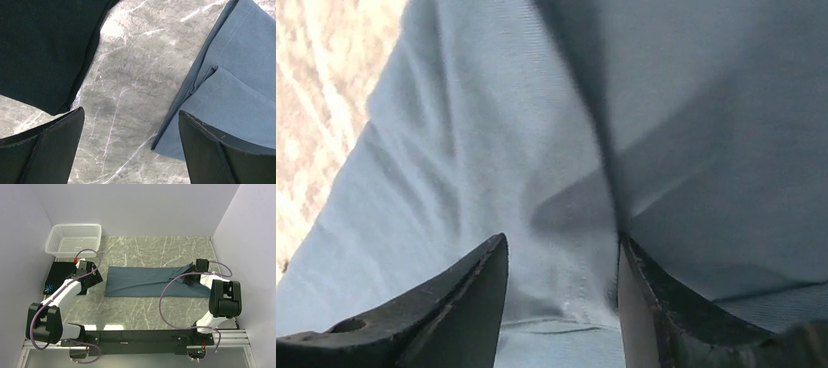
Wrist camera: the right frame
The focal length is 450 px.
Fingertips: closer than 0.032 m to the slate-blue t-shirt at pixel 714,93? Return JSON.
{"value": false}
